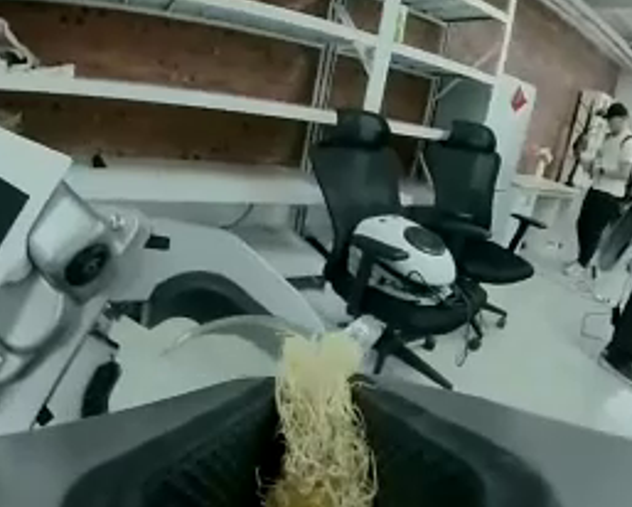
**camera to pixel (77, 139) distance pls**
172.7 centimetres

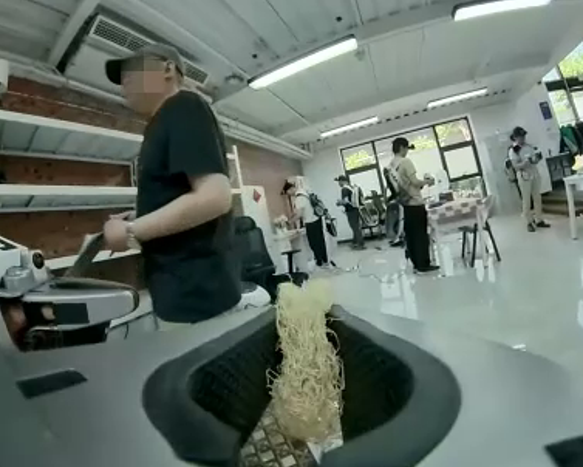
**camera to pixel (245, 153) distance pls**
385.4 centimetres

